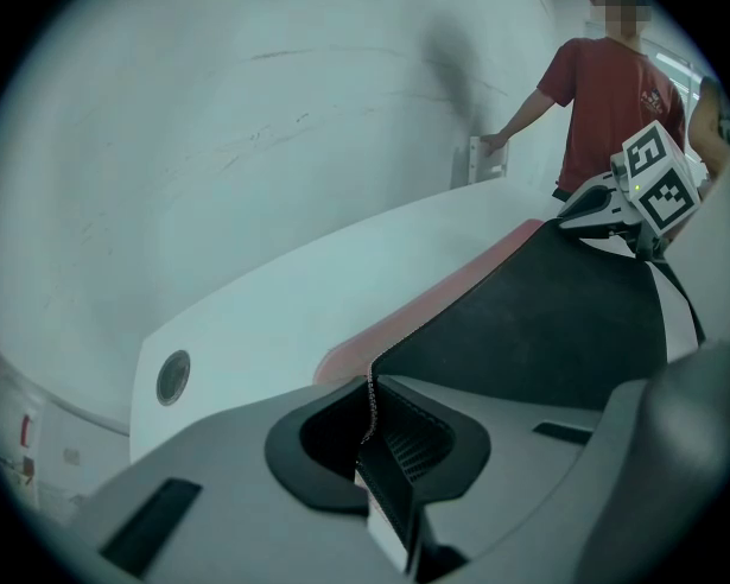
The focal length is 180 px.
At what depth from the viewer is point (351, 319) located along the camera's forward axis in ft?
0.519

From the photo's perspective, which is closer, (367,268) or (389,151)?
(367,268)

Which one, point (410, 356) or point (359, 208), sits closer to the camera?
point (410, 356)

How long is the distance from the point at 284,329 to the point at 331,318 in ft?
0.157

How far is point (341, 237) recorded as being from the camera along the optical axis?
0.819 feet

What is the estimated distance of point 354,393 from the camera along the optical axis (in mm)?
90

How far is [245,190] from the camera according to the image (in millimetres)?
256

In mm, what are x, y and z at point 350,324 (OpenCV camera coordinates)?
(-13, 29, 155)

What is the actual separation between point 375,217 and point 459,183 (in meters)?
0.498

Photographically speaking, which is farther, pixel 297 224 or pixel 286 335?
pixel 297 224

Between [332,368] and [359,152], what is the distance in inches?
16.12

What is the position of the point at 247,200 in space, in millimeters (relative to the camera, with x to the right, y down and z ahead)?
(-211, -165, 267)

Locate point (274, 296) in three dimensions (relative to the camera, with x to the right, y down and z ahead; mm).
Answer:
(-103, 5, 192)

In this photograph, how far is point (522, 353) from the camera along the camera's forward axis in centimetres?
11.8

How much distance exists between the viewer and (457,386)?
114 mm

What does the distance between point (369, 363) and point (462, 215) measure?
10.35 inches

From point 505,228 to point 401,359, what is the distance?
250 millimetres

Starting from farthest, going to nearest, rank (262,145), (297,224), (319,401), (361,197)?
(361,197), (297,224), (262,145), (319,401)

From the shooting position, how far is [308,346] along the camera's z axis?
0.483 ft

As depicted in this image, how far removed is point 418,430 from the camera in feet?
0.228

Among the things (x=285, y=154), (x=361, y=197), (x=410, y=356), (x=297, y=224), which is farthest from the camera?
(x=361, y=197)

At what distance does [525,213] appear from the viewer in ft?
0.803

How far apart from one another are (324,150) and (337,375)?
381mm
